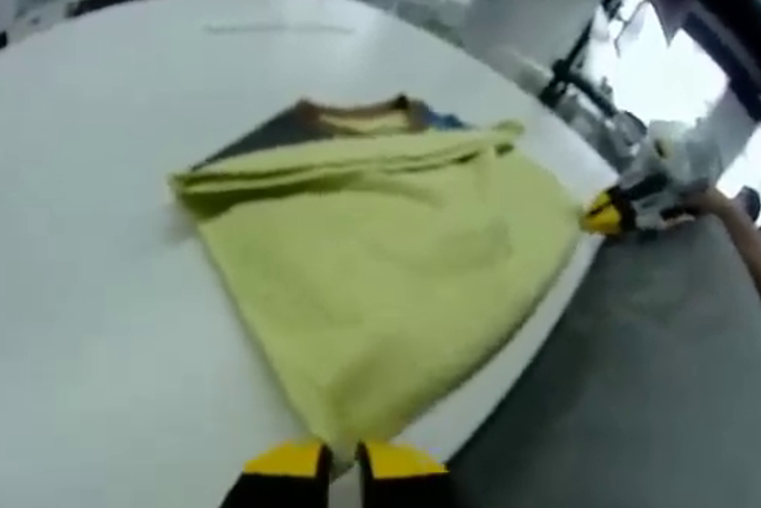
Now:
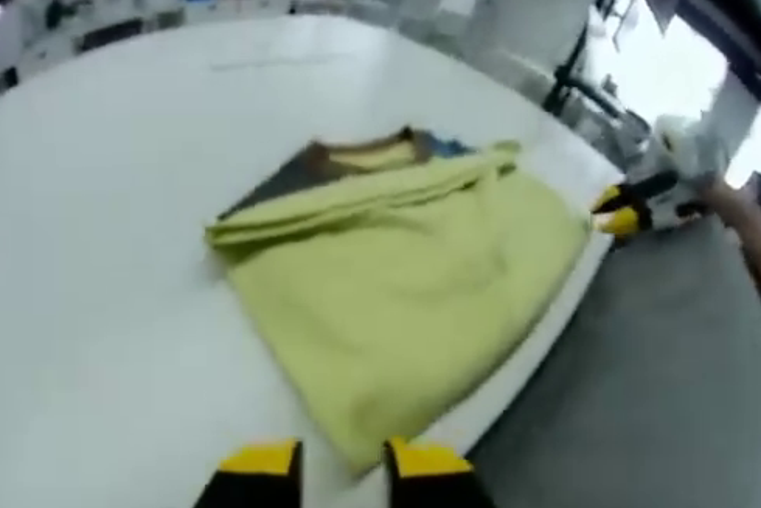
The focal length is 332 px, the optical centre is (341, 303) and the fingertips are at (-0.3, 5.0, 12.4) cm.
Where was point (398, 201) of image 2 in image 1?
[391, 165]
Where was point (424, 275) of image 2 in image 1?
[419, 245]
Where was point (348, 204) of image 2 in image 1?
[338, 163]
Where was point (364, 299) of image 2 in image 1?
[351, 264]
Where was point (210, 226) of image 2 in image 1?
[181, 174]
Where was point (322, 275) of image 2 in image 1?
[306, 235]
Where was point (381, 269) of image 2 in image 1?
[371, 234]
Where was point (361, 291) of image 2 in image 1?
[348, 256]
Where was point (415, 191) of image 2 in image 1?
[410, 158]
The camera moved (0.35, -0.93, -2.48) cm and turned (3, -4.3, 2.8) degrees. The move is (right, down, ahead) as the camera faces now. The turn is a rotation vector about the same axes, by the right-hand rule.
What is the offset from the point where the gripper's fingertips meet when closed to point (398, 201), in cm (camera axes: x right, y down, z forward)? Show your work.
Match in image 1: (391, 165)
Lens distortion: too large to triangulate
Estimated depth: about 24.4 cm
Right of the camera: about 4.4 cm
Down from the camera: about -7.9 cm
From the fingertips = (right, down, depth) - fingertips = (4.4, -7.9, 24.4) - (-0.3, 5.0, 12.4) = (4.7, -12.9, 12.0) cm
If I closed now, would that point be between the fingertips? no
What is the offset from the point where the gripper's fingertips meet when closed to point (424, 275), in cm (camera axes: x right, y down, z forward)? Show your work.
Match in image 1: (419, 245)
Lens distortion: small
Without the rotation = (419, 245) rotated by (-3, 4.3, -2.8) degrees = (442, 257)
Disparity in x = 442 - 424 = 18 px
Pixels from centre = 442 - 341 = 101 px
Depth = (focal length * move right - pixels from centre * move ahead) / disparity = (332 * 0.35 - 101 * (-2.48)) / 18 = (116.2 - (-250.48)) / 18 = 366.68 / 18 = 20.4 cm
Right of the camera: about 5.2 cm
Down from the camera: about -1.8 cm
From the fingertips = (right, down, depth) - fingertips = (5.2, -1.8, 20.4) - (-0.3, 5.0, 12.4) = (5.5, -6.8, 8.0) cm
If I closed now, would that point be between the fingertips? no
